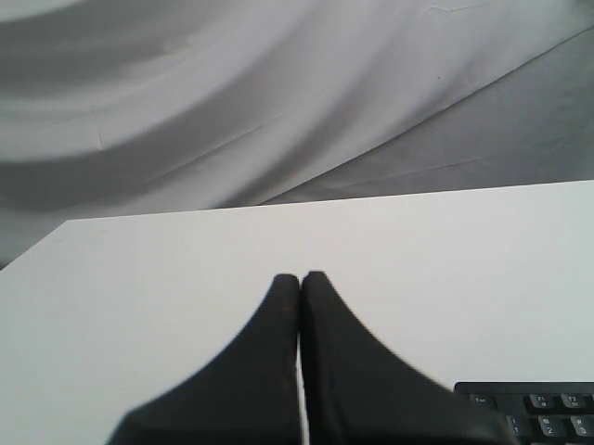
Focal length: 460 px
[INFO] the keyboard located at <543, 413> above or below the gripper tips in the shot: below
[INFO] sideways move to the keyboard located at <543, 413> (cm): right: 15
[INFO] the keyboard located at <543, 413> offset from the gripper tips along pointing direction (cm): 12
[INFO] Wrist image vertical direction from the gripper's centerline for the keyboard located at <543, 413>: down
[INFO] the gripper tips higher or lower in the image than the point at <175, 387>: higher
